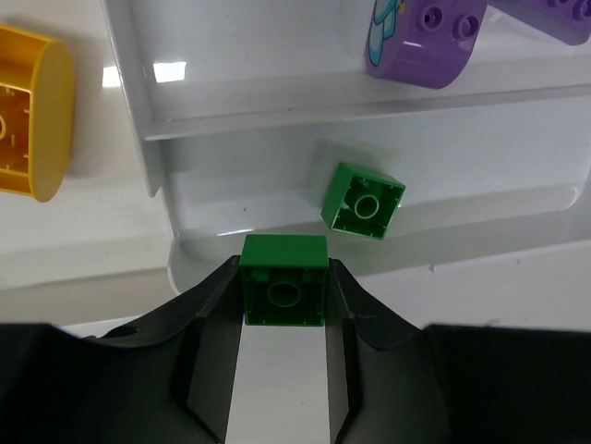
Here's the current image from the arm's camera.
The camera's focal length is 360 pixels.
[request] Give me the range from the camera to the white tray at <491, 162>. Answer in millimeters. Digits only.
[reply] 215
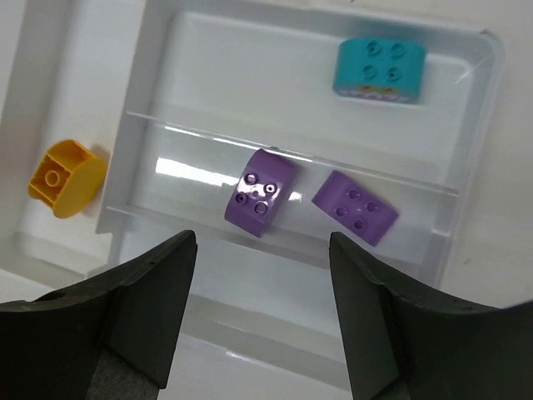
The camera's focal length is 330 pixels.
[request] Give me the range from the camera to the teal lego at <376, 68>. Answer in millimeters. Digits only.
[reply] 220
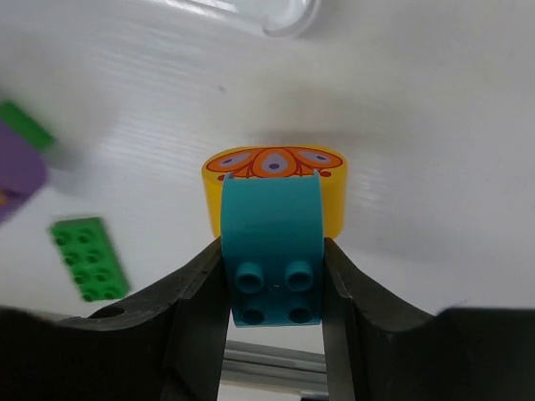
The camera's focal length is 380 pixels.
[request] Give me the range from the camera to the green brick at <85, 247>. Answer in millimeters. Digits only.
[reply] 246
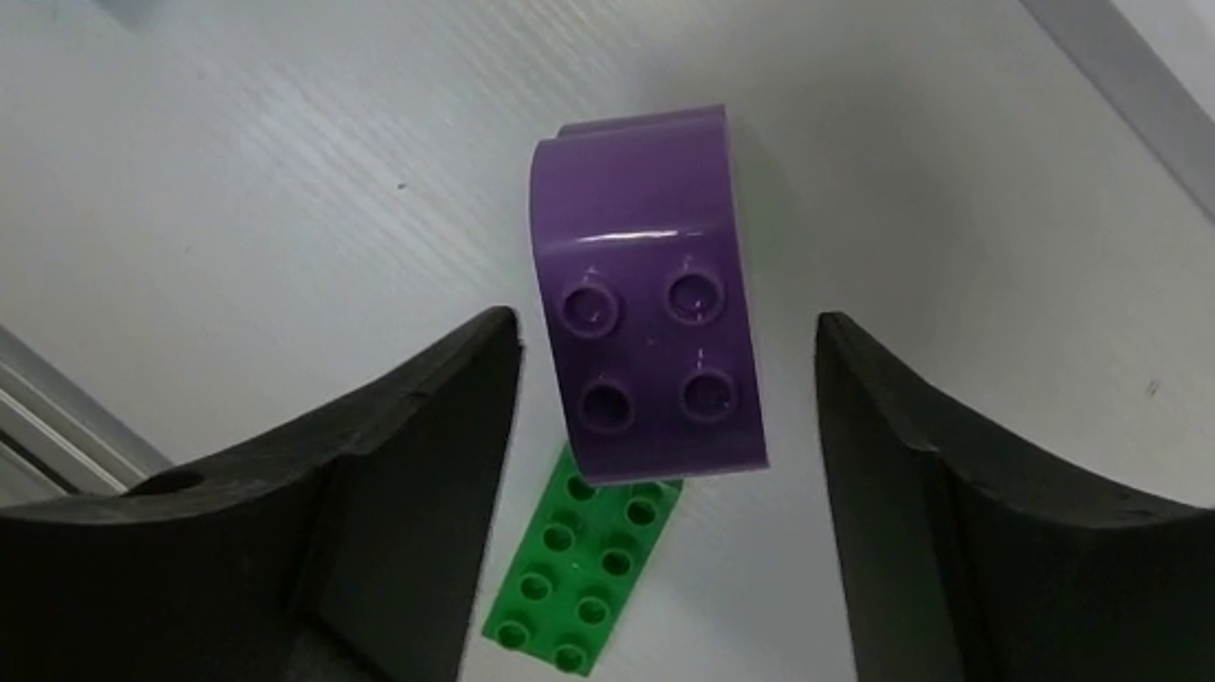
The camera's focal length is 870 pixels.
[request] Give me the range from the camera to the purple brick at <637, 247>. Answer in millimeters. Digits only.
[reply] 129
